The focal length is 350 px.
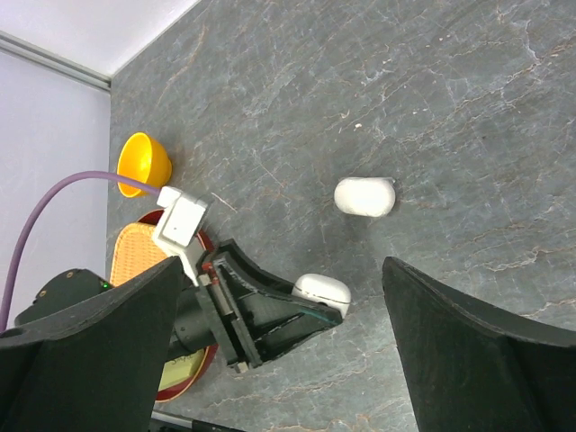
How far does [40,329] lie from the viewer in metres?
0.08

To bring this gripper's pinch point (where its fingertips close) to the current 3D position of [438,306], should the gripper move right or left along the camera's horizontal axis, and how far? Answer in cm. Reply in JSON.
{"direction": "right", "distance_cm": 4.4}

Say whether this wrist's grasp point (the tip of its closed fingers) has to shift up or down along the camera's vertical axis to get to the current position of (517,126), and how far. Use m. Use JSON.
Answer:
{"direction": "up", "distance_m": 0.099}

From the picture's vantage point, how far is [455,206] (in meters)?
0.33

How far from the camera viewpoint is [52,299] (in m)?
0.25

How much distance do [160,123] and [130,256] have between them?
0.832 feet

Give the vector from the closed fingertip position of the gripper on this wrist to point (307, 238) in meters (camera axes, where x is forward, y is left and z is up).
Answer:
(0.277, -0.027, -0.006)

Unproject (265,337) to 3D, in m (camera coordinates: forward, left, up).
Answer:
(0.299, 0.018, -0.103)

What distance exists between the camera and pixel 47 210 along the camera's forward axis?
73.8 centimetres

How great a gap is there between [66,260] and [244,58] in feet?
1.87

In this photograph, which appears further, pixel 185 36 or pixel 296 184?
pixel 185 36

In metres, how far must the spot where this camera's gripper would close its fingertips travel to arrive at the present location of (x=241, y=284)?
0.14

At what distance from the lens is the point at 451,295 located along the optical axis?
3.91 inches

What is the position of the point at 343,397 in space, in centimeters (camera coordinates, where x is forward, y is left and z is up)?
(37.3, -6.1, -19.3)

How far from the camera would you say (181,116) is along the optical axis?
0.63 m

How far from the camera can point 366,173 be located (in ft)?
1.27

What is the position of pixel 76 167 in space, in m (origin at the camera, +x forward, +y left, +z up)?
(0.803, 0.482, 0.112)

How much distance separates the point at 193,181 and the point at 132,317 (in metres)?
0.50

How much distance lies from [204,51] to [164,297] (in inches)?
22.93

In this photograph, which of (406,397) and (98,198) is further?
(98,198)

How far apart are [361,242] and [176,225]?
0.20m

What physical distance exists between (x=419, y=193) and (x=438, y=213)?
2.8 centimetres

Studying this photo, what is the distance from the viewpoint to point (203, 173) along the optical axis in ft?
1.86

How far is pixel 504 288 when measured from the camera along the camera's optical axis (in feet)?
0.97

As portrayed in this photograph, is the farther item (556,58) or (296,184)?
(296,184)

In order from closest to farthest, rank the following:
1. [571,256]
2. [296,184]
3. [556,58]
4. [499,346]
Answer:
[499,346] < [571,256] < [556,58] < [296,184]

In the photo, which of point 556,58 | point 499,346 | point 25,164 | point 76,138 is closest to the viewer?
point 499,346
